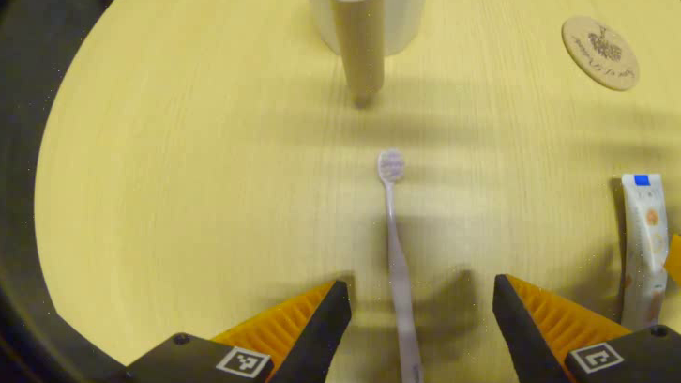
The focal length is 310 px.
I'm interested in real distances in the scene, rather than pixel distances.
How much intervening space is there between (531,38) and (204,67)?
26.2cm

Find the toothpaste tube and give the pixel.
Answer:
(644, 247)

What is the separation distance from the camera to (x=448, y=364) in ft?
0.498

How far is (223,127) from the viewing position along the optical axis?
0.191 metres

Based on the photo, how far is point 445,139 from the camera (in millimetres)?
170

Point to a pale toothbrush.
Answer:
[400, 275]

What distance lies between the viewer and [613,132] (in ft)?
0.491

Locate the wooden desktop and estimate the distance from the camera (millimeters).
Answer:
(186, 172), 191 millimeters

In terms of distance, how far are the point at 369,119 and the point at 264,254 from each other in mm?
113

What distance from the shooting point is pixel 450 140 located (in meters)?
0.170

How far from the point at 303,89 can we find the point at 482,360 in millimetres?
232

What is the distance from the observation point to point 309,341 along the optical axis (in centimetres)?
9.8

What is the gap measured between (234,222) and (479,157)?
158mm

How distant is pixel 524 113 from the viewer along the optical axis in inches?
6.45

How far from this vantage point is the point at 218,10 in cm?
21.3

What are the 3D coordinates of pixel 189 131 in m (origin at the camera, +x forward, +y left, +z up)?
(0.195, 0.112, 0.044)

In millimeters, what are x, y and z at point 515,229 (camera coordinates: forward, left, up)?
(156, -103, -29)
